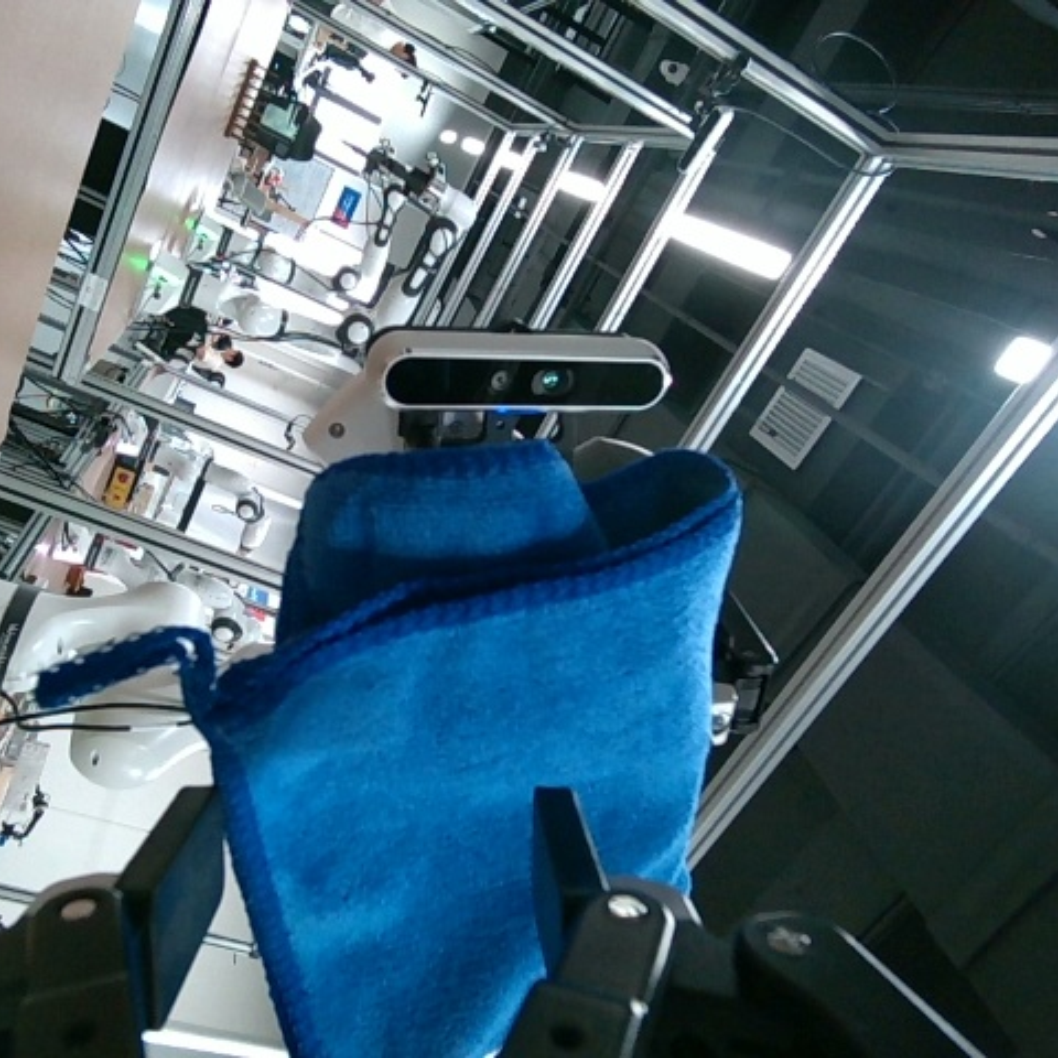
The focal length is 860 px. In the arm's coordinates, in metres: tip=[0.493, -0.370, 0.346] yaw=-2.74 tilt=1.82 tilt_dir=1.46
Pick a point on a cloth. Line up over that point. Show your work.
Cloth: at (494, 629)
Spot straight below the gripper: (266, 832)
Error right in the picture ≈ 0.042 m
Error up in the picture ≈ -0.027 m, after correcting for the viewing angle (in raw pixels, the point is above the landing spot)
Picture right, in the arm's axes = (cos(yaw), sin(yaw)) = (cos(-2.74), sin(-2.74)) = (-0.920, -0.391)
Picture up, in the arm's axes = (-sin(yaw), cos(yaw)) = (0.391, -0.920)
Move = error right · picture right + error up · picture up = 0.042 · (-0.920, -0.391) + (-0.027) · (0.391, -0.920) = (-0.049, 0.008) m
Goal = tip + move = (0.493, -0.370) + (-0.049, 0.008) = (0.444, -0.362) m
Distance to move = √((-0.049)² + 0.008²) = 0.050 m
Already lined up (within 0.02 m)? 0.050 ≥ 0.02, so no
